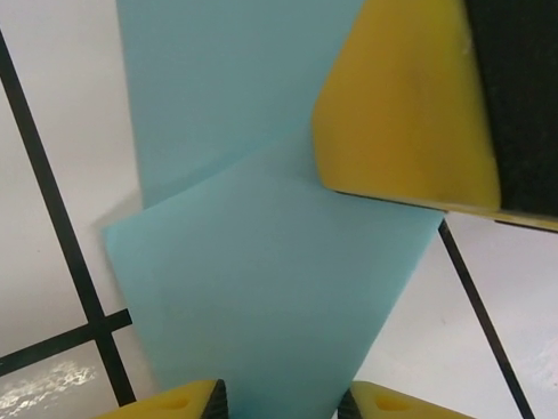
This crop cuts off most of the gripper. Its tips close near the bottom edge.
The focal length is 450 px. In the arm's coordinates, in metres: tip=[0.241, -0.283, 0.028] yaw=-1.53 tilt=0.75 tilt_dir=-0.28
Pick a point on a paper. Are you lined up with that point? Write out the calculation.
Paper: at (256, 303)
Going straight down, the gripper lands at: (262, 393)
Offset right in the picture ≈ -0.002 m
Offset up in the picture ≈ 0.022 m
Picture right, in the arm's axes = (cos(yaw), sin(yaw)) = (cos(-1.53), sin(-1.53)) = (0.041, -0.999)
Picture up, in the arm's axes = (-sin(yaw), cos(yaw)) = (0.999, 0.041)
Move = offset right · picture right + offset up · picture up = -0.002 · (0.041, -0.999) + 0.022 · (0.999, 0.041) = (0.022, 0.003) m
Goal = tip + move = (0.241, -0.283) + (0.022, 0.003) = (0.263, -0.280) m
Distance to move = √(0.022² + 0.003²) = 0.022 m
Lined up (within 0.02 m)? 0.022 ≥ 0.02, so no
